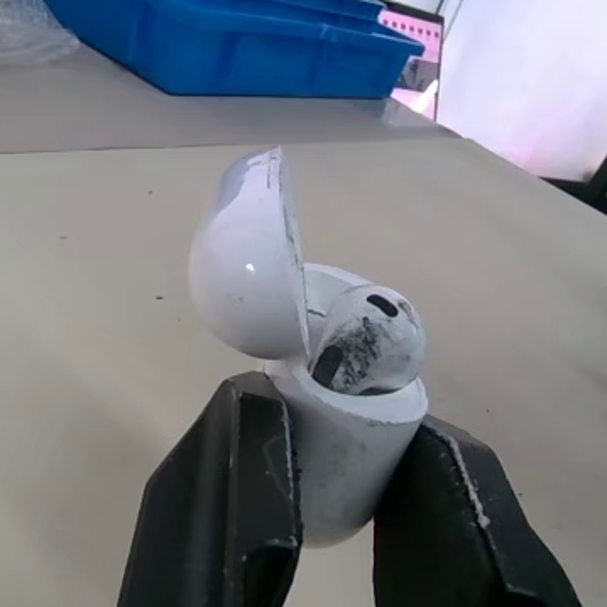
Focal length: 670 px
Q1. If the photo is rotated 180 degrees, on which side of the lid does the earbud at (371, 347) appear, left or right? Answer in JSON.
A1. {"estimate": "left"}

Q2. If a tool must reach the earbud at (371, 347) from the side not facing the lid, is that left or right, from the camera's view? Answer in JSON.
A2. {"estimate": "right"}

